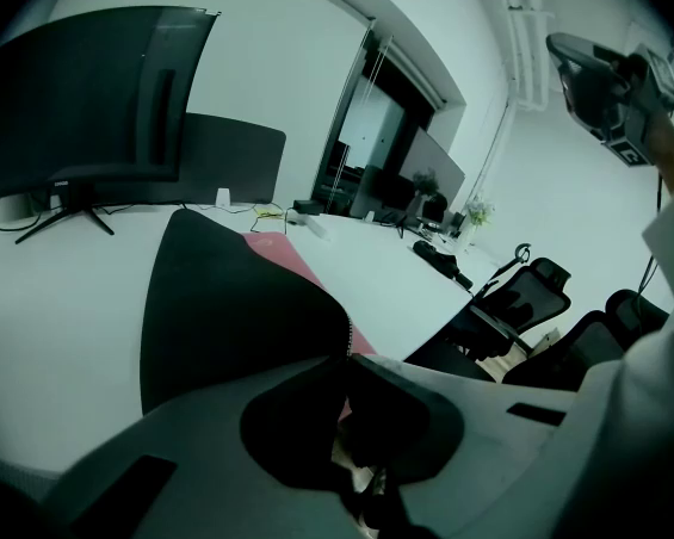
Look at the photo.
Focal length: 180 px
| depth to point [344, 154] | 100.2 cm |
| point [237, 214] rearward offset from point [430, 323] | 14.4 cm |
| point [432, 234] z distance from camera | 125.8 cm |
